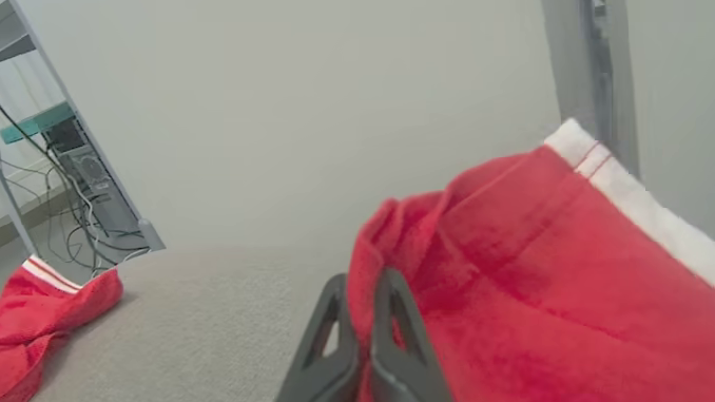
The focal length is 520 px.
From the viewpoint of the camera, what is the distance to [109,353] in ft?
1.294

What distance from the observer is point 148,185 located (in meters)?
1.124

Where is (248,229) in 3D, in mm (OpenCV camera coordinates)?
(-215, 57, 1006)

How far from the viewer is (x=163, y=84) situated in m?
0.912

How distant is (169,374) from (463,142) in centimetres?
44.6

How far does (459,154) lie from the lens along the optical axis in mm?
663

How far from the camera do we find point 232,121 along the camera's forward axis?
865mm

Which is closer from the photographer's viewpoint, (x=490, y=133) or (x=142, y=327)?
(x=142, y=327)

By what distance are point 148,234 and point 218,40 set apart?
2.030ft

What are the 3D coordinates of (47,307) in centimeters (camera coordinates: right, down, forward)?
(-27.5, 9.4, 45.0)

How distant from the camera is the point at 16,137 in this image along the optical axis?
1541 millimetres

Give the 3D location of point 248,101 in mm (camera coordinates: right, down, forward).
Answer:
(-172, -152, 821)

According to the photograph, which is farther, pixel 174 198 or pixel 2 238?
pixel 2 238

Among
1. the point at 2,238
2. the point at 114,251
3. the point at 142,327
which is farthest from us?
the point at 2,238

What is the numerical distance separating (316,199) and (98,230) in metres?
1.285

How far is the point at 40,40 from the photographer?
3.363 ft

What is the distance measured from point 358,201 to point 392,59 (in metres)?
0.234

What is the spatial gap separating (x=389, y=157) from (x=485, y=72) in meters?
0.186

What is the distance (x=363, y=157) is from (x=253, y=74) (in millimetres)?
208

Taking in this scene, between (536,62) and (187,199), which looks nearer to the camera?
(536,62)

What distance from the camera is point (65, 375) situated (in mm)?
386

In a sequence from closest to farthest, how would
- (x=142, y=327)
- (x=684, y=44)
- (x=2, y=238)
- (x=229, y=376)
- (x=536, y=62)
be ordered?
(x=229, y=376) → (x=142, y=327) → (x=684, y=44) → (x=536, y=62) → (x=2, y=238)

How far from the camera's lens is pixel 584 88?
55.0 centimetres
